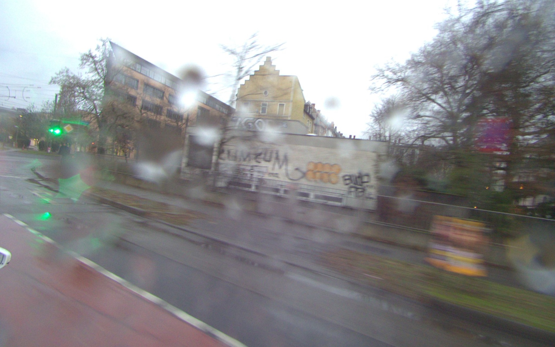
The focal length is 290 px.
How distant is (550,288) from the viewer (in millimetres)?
5896

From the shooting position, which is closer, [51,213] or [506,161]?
[51,213]

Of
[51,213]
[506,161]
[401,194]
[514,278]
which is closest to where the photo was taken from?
[514,278]

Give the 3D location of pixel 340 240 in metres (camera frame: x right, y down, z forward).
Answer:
(1.75, 1.61, 8.02)

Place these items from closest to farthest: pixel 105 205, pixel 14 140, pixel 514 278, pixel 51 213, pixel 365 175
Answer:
pixel 514 278 < pixel 51 213 < pixel 105 205 < pixel 365 175 < pixel 14 140

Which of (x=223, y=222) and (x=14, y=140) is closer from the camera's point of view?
(x=223, y=222)

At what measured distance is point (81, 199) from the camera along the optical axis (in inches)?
390

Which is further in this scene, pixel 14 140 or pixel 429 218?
pixel 14 140

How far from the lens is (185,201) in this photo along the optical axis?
40.2 feet

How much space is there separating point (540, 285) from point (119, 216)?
10128 mm

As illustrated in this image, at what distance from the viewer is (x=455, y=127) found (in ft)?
26.5

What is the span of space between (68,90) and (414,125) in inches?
873

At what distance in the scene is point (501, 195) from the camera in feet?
37.2

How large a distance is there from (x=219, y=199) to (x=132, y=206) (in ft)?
11.4

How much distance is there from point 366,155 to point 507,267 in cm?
1522

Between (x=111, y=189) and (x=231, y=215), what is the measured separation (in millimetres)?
6779

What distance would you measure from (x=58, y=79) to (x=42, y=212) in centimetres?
1963

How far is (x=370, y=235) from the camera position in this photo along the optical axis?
345 inches

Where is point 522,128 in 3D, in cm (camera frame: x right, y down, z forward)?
(651, -135, 761)

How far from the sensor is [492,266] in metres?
7.08

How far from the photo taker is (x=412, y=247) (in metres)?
8.11

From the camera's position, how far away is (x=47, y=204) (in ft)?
26.4

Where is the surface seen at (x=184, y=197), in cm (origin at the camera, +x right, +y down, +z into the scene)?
(-424, 68, 1284)
